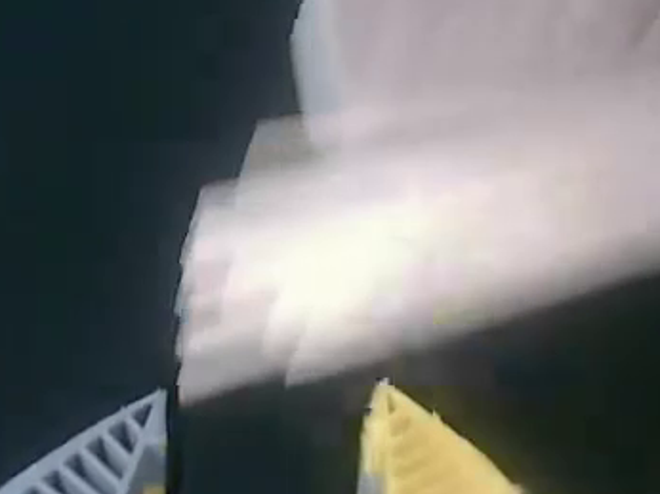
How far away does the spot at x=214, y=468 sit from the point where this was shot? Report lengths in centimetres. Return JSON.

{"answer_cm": 23.0}

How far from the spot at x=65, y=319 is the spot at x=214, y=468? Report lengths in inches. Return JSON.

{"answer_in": 2.3}

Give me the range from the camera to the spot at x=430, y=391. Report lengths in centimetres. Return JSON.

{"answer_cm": 23.6}

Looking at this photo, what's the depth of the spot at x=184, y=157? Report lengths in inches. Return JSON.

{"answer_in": 10.0}

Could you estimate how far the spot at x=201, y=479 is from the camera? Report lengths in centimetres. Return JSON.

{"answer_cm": 23.0}

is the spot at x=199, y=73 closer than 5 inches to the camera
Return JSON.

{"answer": false}

